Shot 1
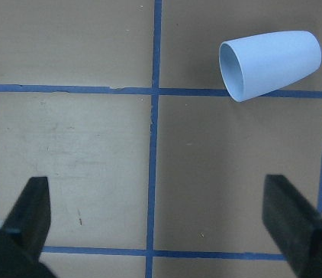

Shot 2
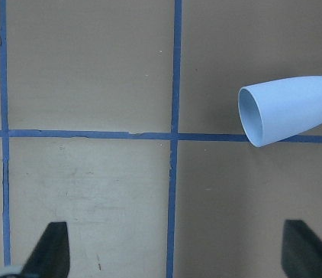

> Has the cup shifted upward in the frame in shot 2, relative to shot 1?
no
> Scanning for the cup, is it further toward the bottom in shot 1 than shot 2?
no
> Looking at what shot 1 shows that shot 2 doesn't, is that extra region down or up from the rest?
down
